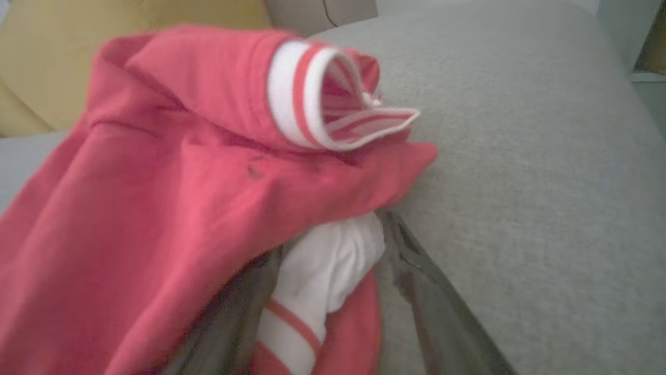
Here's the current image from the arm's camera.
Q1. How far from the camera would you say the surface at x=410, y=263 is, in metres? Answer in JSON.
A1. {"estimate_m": 0.081}

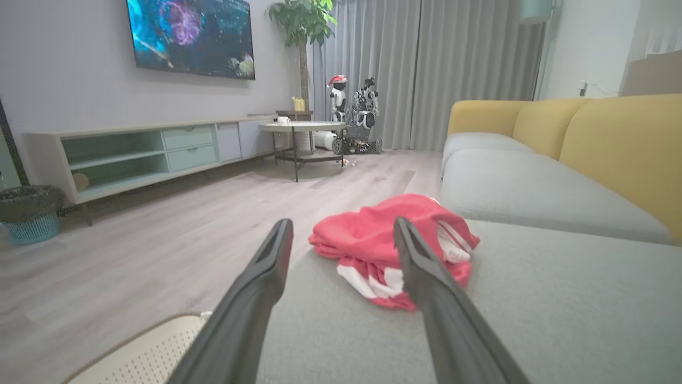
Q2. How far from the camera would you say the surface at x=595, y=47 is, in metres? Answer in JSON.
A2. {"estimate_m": 1.742}

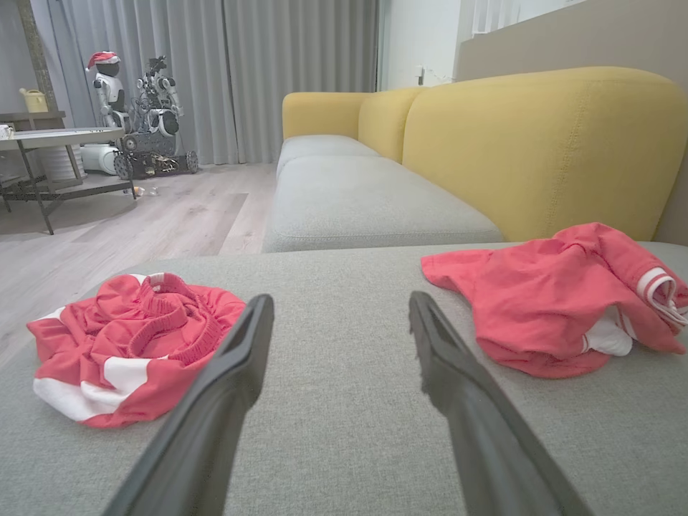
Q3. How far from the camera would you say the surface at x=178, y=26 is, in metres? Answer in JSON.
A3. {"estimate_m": 3.199}

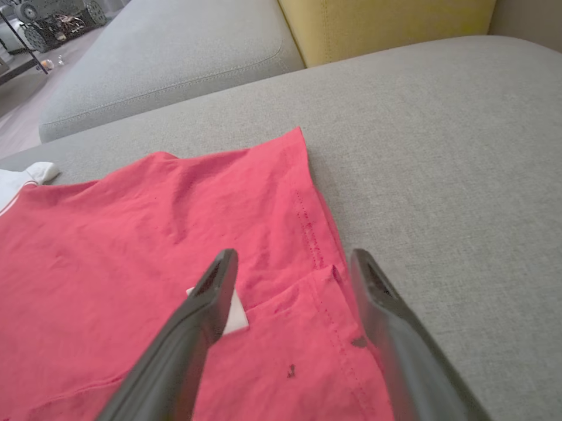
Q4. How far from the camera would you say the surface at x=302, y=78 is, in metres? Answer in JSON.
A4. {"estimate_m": 0.377}

